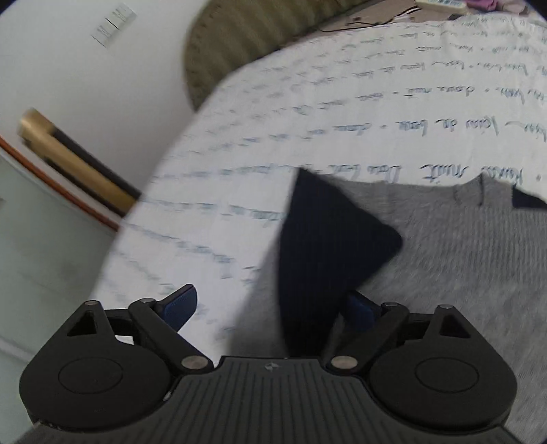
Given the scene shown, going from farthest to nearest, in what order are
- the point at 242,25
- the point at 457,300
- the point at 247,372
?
1. the point at 242,25
2. the point at 457,300
3. the point at 247,372

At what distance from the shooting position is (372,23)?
53.6 cm

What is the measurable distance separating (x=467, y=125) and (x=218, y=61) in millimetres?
840

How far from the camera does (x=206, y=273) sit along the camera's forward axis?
0.29m

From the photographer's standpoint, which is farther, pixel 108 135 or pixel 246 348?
pixel 108 135

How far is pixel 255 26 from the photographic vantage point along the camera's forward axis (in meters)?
0.68

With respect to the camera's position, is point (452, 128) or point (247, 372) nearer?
point (247, 372)

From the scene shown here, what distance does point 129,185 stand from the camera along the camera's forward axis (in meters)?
0.86

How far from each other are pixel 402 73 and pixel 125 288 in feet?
1.87

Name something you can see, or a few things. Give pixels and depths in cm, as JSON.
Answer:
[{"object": "brass-coloured rail", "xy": [79, 164], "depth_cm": 69.4}]

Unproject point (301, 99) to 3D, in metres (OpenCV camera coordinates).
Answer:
(0.052, -0.214, 0.380)

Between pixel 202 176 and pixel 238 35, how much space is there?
0.64 m

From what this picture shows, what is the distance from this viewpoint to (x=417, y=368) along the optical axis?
0.155 feet

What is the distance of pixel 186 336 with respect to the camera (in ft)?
0.86

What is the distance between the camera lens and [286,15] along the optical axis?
66.7 cm

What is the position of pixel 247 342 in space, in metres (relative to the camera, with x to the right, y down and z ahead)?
(-0.020, 0.100, 0.210)

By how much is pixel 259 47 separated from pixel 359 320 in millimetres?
940

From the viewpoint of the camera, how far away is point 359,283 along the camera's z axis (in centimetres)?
18.1
